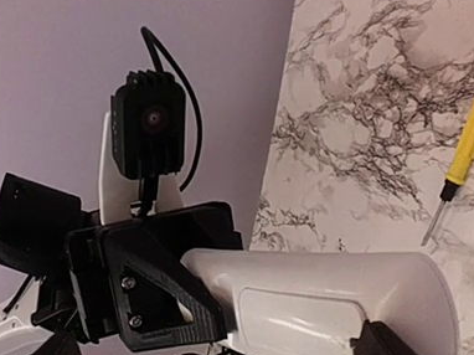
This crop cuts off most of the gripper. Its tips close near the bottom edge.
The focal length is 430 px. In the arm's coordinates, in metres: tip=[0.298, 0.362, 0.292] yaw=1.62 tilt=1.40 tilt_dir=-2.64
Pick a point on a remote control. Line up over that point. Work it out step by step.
Remote control: pixel (333, 312)
Where the gripper would land: (338, 349)
Error right in the image ≈ 0.000 m
Error up in the image ≈ 0.011 m
Image right, in the arm's axes = (cos(yaw), sin(yaw)) = (cos(1.62), sin(1.62)) = (-0.049, 0.999)
Image up, in the arm's axes = (-sin(yaw), cos(yaw)) = (-0.999, -0.049)
Move = error right × image right + error up × image up = 0.000 × (-0.049, 0.999) + 0.011 × (-0.999, -0.049) = (-0.011, -0.001) m
New position = tip + move = (0.298, 0.362) + (-0.011, -0.001) = (0.287, 0.361) m
Length of the move = √((-0.011)² + (-0.001)²) = 0.011 m
Already lined up (within 0.02 m)? 0.011 < 0.02, so yes
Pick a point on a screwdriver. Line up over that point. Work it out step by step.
Screwdriver: pixel (459, 160)
Where the gripper would land: (338, 349)
Error right in the image ≈ -0.084 m (measured in the arm's xy plane; from this camera angle, the point appears right of the landing spot)
Error up in the image ≈ 0.162 m
Image right, in the arm's axes = (cos(yaw), sin(yaw)) = (cos(1.62), sin(1.62)) = (-0.049, 0.999)
Image up, in the arm's axes = (-sin(yaw), cos(yaw)) = (-0.999, -0.049)
Move = error right × image right + error up × image up = -0.084 × (-0.049, 0.999) + 0.162 × (-0.999, -0.049) = (-0.158, -0.092) m
New position = tip + move = (0.298, 0.362) + (-0.158, -0.092) = (0.140, 0.270) m
Length of the move = √((-0.158)² + (-0.092)²) = 0.183 m
Already lined up (within 0.02 m)? 0.183 ≥ 0.02, so no
